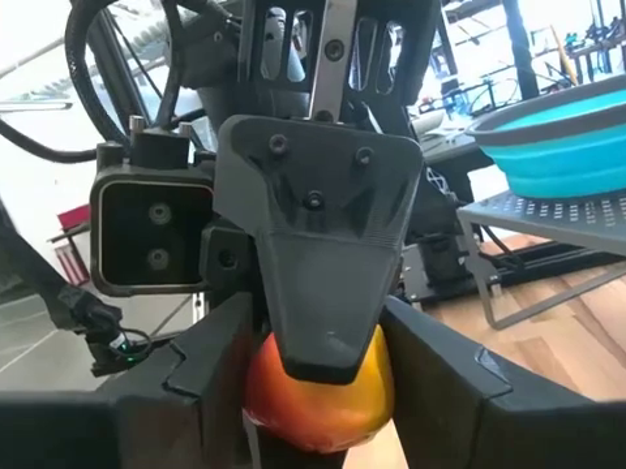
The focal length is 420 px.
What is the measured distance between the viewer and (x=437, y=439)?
0.244ft

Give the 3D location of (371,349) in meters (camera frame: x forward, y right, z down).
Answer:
(0.090, 0.012, 0.024)

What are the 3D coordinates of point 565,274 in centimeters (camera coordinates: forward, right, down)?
(58.8, 33.6, 5.3)

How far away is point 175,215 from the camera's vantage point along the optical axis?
16.2cm

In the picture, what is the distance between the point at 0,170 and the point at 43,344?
2.118 m

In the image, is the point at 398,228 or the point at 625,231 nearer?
the point at 398,228

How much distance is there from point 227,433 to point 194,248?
0.331ft

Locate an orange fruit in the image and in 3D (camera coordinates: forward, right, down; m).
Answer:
[317,390], at (0.083, 0.001, 0.031)

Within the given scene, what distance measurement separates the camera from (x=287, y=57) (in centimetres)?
13.9

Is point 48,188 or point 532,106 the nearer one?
point 532,106

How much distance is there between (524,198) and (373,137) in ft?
1.207

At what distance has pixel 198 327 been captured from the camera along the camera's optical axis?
0.081m

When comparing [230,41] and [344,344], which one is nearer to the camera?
[344,344]

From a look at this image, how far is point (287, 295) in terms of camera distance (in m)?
0.082

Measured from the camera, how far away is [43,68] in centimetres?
416.1

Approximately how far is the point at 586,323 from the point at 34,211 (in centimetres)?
566.0

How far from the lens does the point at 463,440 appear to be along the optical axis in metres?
0.067

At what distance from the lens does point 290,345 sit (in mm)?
75
